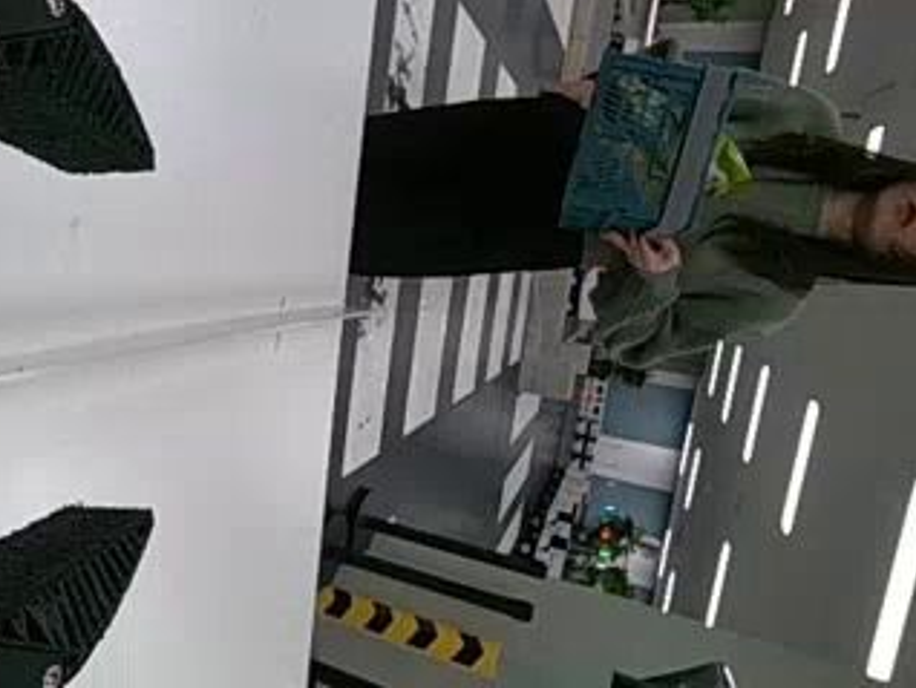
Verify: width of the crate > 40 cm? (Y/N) N
